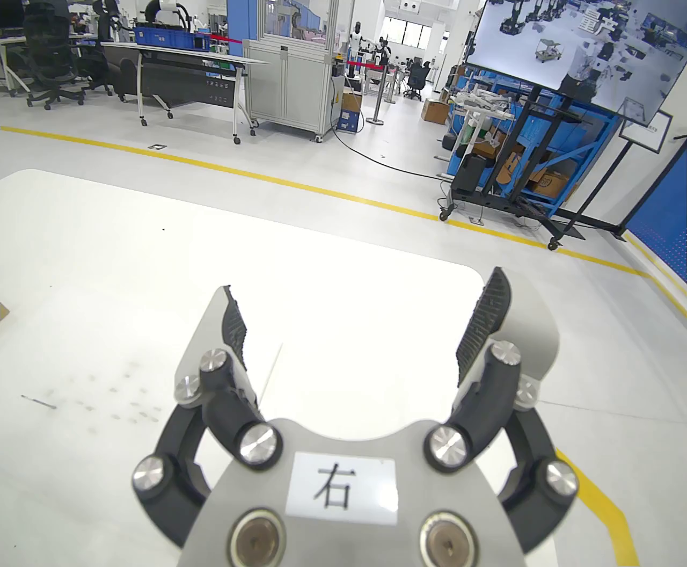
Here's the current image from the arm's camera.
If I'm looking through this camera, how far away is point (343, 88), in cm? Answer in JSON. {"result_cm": 351.5}
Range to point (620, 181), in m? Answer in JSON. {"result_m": 2.388}
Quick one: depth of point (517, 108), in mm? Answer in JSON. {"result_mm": 2499}
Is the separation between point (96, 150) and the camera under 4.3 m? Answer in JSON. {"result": true}
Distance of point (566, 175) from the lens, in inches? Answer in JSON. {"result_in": 98.6}
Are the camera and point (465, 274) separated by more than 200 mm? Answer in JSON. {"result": true}
